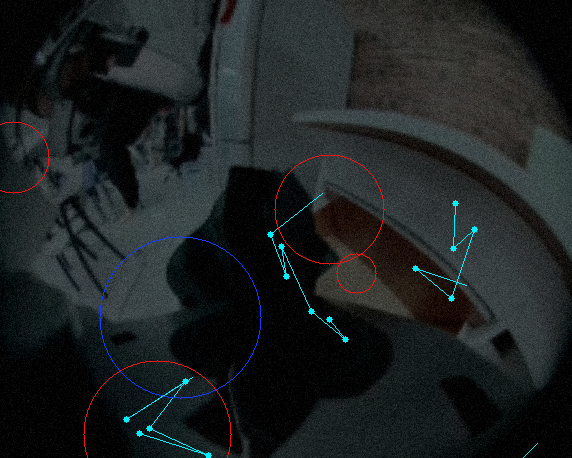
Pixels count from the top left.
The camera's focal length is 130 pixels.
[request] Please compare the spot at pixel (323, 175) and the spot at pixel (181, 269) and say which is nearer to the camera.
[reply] The spot at pixel (181, 269).
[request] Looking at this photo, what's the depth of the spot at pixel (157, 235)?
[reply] 91.8 centimeters.
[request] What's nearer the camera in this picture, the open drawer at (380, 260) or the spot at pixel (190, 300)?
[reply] The spot at pixel (190, 300).
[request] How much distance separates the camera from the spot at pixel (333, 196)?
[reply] 22.7 centimeters.
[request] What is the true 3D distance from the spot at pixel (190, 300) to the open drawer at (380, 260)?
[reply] 27.0 centimeters.
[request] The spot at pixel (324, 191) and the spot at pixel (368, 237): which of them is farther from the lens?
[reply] The spot at pixel (324, 191).
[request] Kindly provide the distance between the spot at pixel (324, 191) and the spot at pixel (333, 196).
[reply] 2.2 centimeters.
